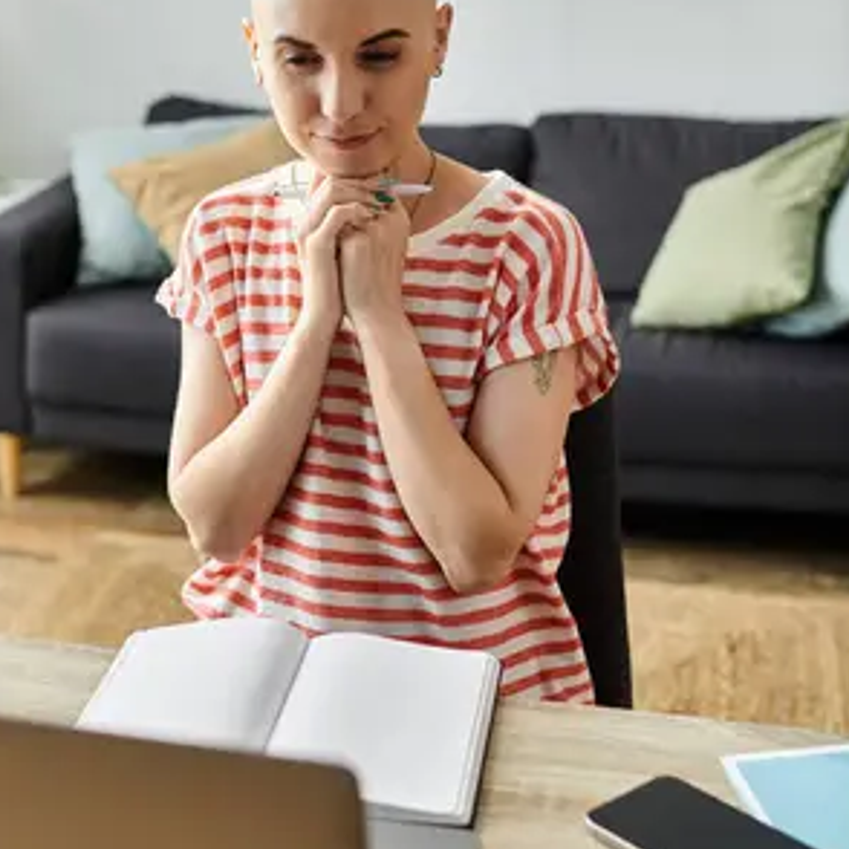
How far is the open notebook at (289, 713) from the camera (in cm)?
113.7
